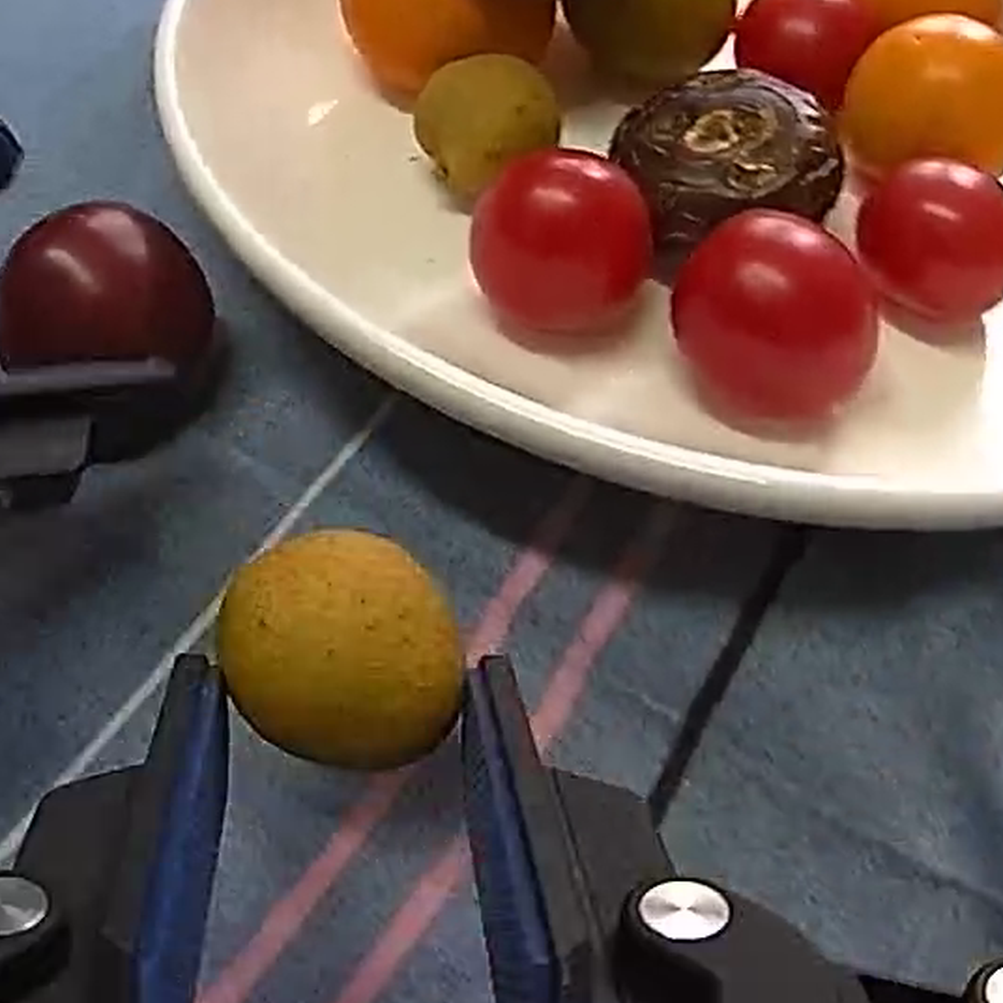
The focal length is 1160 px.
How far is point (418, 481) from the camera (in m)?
0.19
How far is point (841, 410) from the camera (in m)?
0.18
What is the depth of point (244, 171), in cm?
20.2
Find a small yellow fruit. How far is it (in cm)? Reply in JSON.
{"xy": [339, 650], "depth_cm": 11.4}
